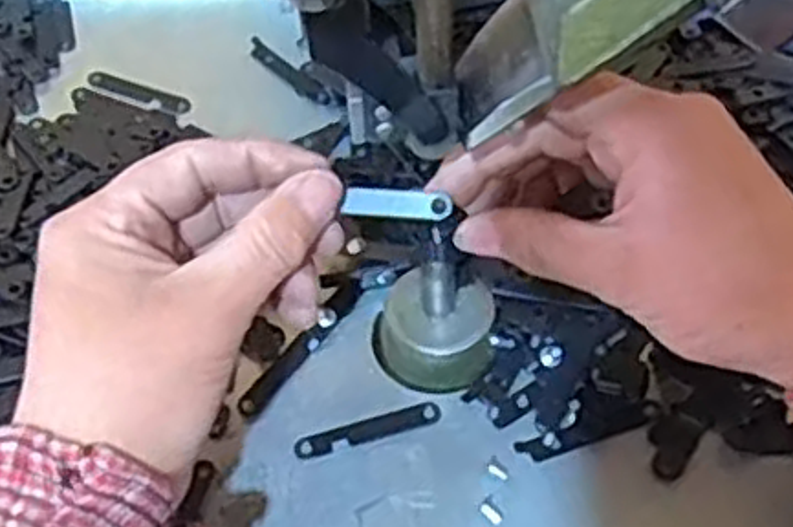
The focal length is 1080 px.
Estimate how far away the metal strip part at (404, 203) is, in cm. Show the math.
Endpoints: (342, 201), (454, 208)
True span ≈ 3.5 cm
Apparent span = √((454 − 342)² + (208 − 201)²) = 112 px
Depth = focal length × true span ÷ apparent span = 1080 × 3.5 ÷ 112 = 33.8 cm
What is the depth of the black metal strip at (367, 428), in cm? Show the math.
Endpoints: (294, 452), (440, 409)
True span ≈ 5.4 cm
Apparent span = √((440 − 294)² + (452 − 409)²) = 152 px
Depth = focal length × true span ÷ apparent span = 1080 × 5.4 ÷ 152 = 38.4 cm
